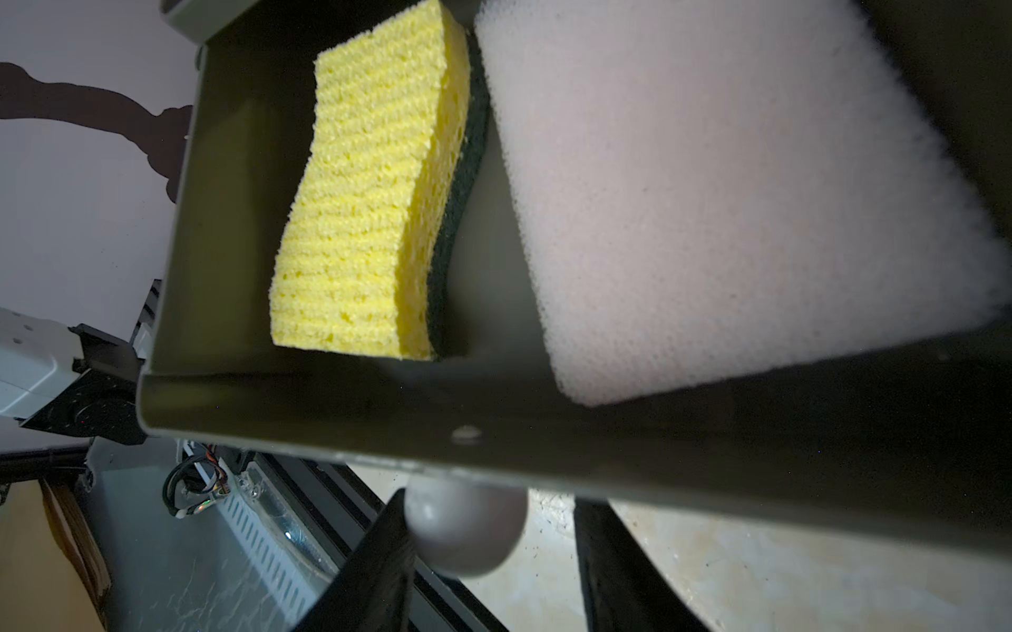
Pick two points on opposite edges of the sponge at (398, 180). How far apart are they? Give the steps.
Actual size ≈ 6.2 cm
Opposite edges: (307, 162), (469, 194)
Size in the image = √((469 - 307)² + (194 - 162)²) = 165 px
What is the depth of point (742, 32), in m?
0.079
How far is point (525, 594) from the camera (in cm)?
23.6
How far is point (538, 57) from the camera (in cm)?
10.0
